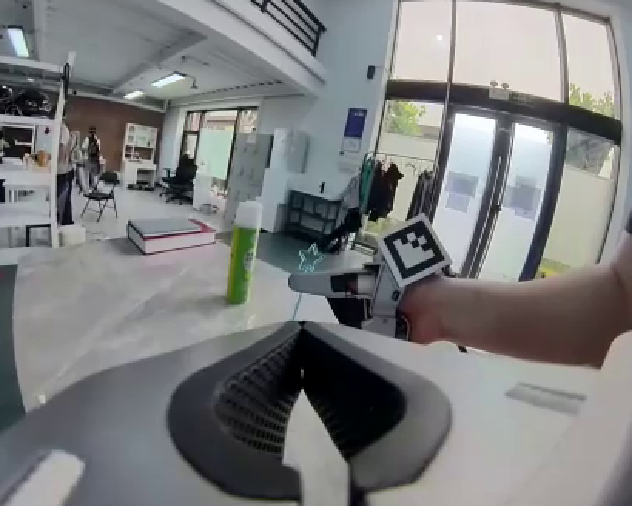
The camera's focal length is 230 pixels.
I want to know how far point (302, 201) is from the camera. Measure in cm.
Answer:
365.6cm
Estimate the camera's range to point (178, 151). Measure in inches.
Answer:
199.7in
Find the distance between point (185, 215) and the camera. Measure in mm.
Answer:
4225mm
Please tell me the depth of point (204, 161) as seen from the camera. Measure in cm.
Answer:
506.5cm
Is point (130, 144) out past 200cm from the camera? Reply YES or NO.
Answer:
YES
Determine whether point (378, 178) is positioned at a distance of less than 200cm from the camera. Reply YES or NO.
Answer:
NO
